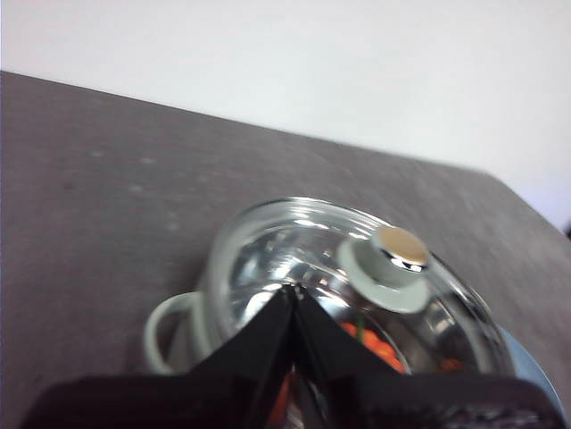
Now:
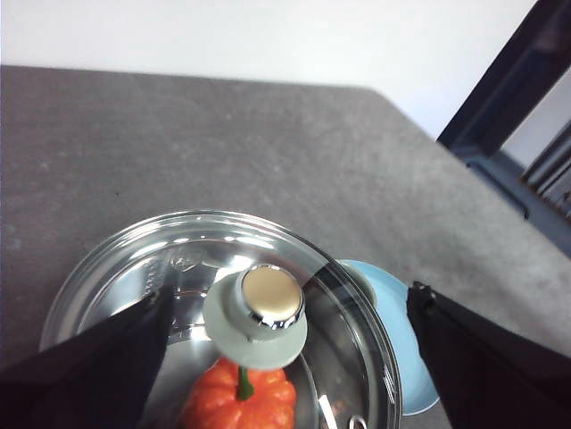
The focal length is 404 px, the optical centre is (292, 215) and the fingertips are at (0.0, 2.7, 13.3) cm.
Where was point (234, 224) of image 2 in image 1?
[356, 222]
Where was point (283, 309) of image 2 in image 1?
[411, 258]
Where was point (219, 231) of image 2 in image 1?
[344, 225]
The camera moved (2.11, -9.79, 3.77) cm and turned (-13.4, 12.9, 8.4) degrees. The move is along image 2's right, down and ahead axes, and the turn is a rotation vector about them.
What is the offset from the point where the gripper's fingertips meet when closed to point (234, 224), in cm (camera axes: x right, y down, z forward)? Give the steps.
Match in image 1: (356, 222)
Lens distortion: small
Corrected for the turn = (356, 222) rotated by (13.4, -12.9, -8.4) degrees = (258, 124)
Parallax in y = 124 - 224 = -100 px
Pixels from centre = 124 - 215 = -91 px
Depth = (focal length * move down - pixels from centre * move ahead) / parallax = (404 * (-9.79) - (-91) * 3.77) / (-100) = (-3955.16 - (-343.07)) / (-100) = -3612.09 / (-100) = 36.1 cm
Right of the camera = (x - centre x) * depth / focal length = (234 - 292) * 36.1 / 404 = -5.2 cm
Down from the camera = (y - centre y) * depth / focal length = (224 - 215) * 36.1 / 404 = 0.8 cm
Offset = (right, down, depth) - fingertips = (-5.2, 0.8, 36.1) - (0.0, 2.7, 13.3) = (-5.2, -1.9, 22.8) cm
Between the fingers? no
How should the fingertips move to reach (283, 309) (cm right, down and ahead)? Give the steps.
Match in image 1: (411, 258)
Lens distortion: small
Corrected for the turn = (411, 258) rotated by (13.4, -12.9, -8.4) degrees = (315, 152)
Parallax in y = 152 - 309 = -157 px
Pixels from centre = 152 - 215 = -63 px
Depth = (focal length * move down - pixels from centre * move ahead) / parallax = (404 * (-9.79) - (-63) * 3.77) / (-157) = (-3955.16 - (-237.51)) / (-157) = -3717.65 / (-157) = 23.7 cm
Right of the camera = (x - centre x) * depth / focal length = (283 - 292) * 23.7 / 404 = -0.5 cm
Down from the camera = (y - centre y) * depth / focal length = (309 - 215) * 23.7 / 404 = 5.5 cm
Offset = (right, down, depth) - fingertips = (-0.5, 5.5, 23.7) - (0.0, 2.7, 13.3) = (-0.5, 2.8, 10.4) cm
Between the fingers? no
